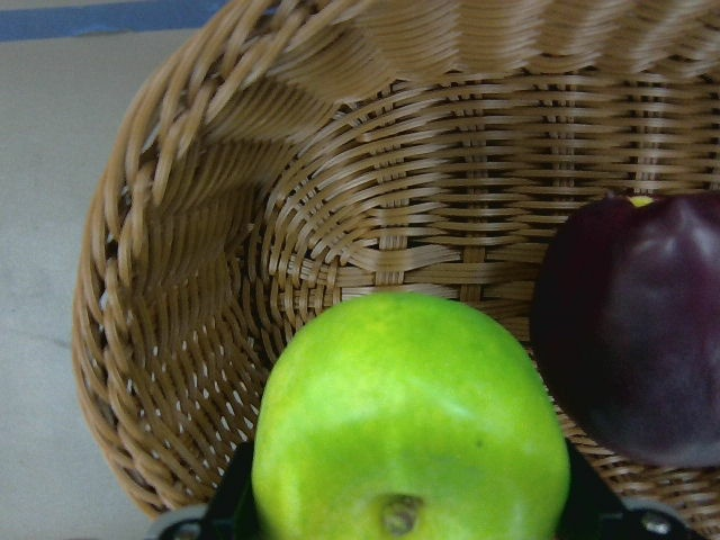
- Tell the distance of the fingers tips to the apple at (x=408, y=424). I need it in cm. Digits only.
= 4.1
